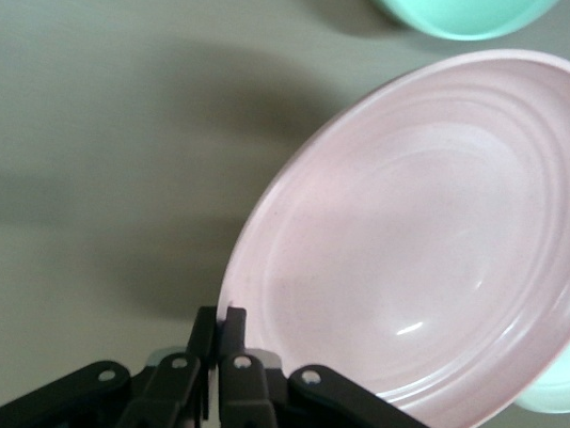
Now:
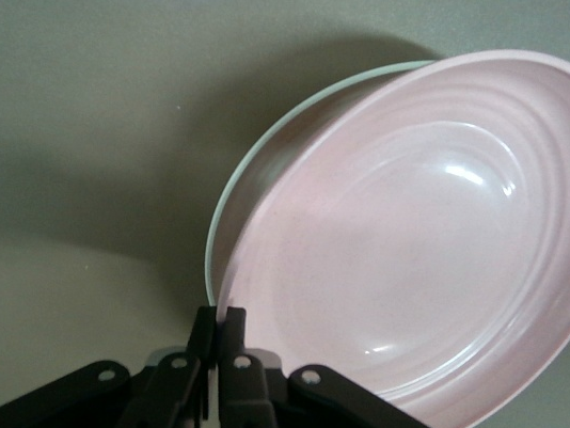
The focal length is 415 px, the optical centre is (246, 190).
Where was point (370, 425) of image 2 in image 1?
on the gripper
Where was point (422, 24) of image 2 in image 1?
out of view
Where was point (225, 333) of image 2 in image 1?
on the gripper
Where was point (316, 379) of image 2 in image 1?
on the gripper
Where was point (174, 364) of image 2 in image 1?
on the gripper
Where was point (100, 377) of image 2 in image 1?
on the gripper
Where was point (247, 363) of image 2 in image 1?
on the gripper
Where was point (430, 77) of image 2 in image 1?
moved
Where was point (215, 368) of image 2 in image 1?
on the gripper
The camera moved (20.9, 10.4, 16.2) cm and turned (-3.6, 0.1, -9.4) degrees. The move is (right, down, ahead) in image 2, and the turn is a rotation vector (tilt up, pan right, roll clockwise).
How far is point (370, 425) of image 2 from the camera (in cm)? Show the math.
Match in image 1: it moves with the camera, so can't triangulate
Depth ~ 9.1 cm
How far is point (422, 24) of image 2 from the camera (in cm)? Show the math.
Match in image 1: out of view, so can't triangulate
Depth ~ 18.4 cm
